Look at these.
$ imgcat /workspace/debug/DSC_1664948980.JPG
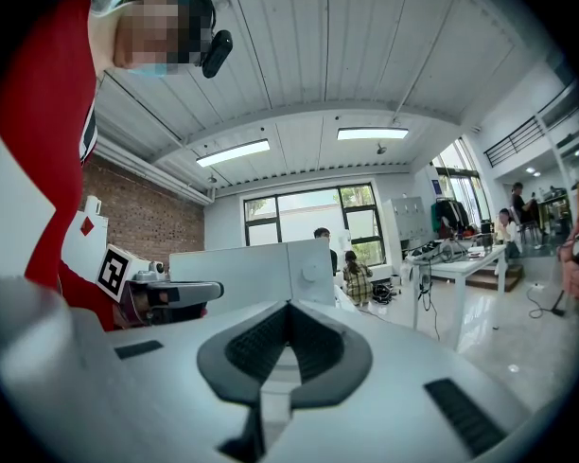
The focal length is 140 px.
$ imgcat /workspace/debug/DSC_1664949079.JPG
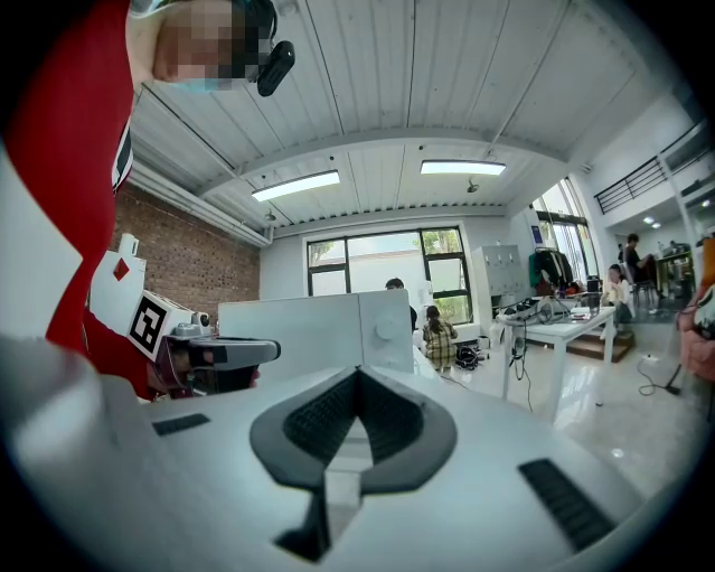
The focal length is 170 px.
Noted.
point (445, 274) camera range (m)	3.32
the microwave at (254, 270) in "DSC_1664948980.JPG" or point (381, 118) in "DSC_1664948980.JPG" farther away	point (381, 118) in "DSC_1664948980.JPG"
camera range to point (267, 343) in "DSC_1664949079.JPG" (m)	0.17
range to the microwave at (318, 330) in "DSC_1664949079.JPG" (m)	0.31
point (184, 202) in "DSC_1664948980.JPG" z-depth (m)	2.91
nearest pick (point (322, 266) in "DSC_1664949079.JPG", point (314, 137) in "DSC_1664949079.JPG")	point (314, 137) in "DSC_1664949079.JPG"
